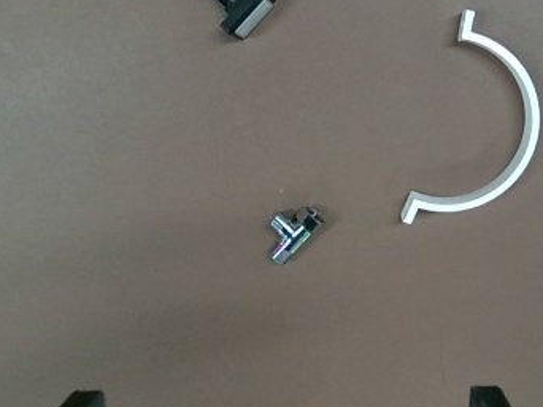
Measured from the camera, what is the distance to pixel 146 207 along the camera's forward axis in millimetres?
596

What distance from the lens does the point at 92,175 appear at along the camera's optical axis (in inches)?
23.50

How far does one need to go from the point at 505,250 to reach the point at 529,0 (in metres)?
0.226

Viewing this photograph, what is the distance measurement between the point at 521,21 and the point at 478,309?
0.267 meters

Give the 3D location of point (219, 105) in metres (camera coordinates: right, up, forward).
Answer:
(-0.046, 0.090, 0.566)

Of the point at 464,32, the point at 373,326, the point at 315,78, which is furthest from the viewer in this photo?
the point at 373,326

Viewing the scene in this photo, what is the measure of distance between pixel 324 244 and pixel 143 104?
8.33 inches

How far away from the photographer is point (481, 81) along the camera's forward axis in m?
0.528

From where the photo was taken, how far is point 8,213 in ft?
2.022

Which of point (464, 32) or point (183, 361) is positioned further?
point (183, 361)

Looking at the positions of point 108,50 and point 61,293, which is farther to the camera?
point 61,293

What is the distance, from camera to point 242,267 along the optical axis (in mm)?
595

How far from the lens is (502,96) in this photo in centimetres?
52.8

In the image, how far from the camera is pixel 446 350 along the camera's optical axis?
0.584 metres

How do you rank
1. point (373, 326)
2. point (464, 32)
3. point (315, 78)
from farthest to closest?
point (373, 326) > point (315, 78) > point (464, 32)

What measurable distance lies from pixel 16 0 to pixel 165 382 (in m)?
0.387

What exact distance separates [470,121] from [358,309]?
205 millimetres

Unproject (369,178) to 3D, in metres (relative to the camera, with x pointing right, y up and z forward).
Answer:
(0.090, 0.023, 0.561)

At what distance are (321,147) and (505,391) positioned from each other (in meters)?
0.296

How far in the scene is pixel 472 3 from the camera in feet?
1.694

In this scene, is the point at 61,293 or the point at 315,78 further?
the point at 61,293

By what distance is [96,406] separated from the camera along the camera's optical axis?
15.3cm

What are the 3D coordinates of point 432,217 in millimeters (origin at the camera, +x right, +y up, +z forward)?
(149, -12, 559)
